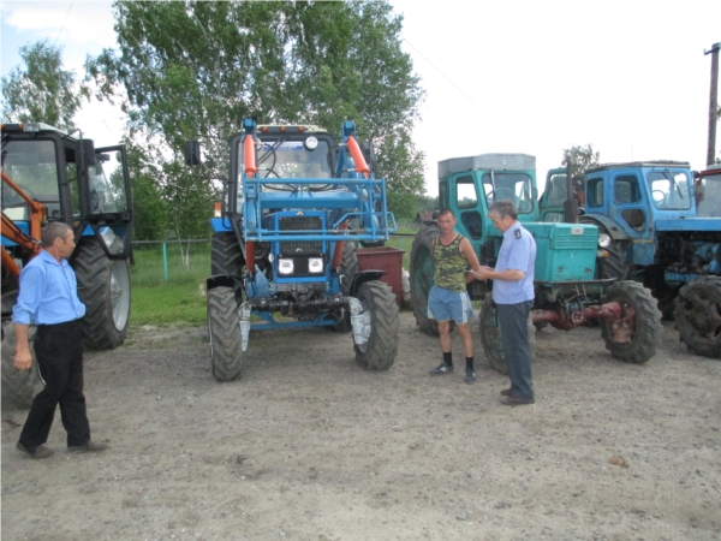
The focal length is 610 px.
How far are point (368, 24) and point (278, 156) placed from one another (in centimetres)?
1552

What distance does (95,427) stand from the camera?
4.55 meters

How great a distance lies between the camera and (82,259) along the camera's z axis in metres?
6.90

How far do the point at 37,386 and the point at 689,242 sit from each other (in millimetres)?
7521

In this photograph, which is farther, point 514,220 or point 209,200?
point 209,200

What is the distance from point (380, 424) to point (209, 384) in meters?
1.93

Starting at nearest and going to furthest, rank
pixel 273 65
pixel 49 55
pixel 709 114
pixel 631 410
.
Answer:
1. pixel 631 410
2. pixel 709 114
3. pixel 273 65
4. pixel 49 55

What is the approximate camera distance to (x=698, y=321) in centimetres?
645

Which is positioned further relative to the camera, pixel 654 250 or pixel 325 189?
pixel 654 250

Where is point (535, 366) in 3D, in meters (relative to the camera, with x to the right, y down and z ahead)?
(1.76, 0.96, 6.18)

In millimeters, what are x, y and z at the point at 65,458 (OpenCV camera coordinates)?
(-1896, 1209, 3949)

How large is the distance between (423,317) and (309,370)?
2.32 meters

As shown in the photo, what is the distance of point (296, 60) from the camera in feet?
62.2

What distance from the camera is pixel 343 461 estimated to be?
386 centimetres

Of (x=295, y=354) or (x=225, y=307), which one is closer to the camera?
(x=225, y=307)

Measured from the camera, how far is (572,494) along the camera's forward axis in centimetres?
335

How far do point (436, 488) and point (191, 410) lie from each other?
2.30m

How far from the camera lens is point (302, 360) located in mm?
6609

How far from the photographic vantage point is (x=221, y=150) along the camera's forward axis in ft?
57.8

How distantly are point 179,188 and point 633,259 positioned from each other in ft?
44.7

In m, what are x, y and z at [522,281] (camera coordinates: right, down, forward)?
(1.28, 0.09, 4.85)

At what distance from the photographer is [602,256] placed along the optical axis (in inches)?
292

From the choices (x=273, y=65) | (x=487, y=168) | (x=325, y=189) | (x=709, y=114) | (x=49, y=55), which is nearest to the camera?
(x=325, y=189)
